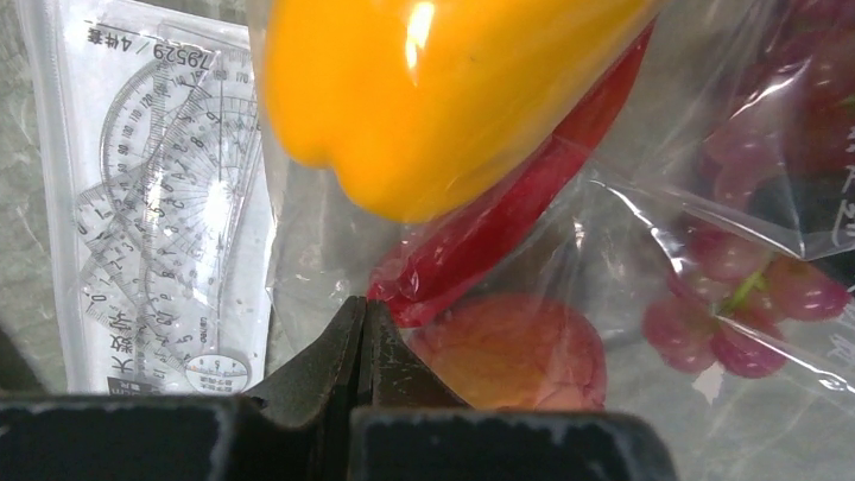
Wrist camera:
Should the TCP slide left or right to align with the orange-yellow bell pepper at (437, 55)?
Right.
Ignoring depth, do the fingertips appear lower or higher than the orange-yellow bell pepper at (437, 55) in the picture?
Lower.
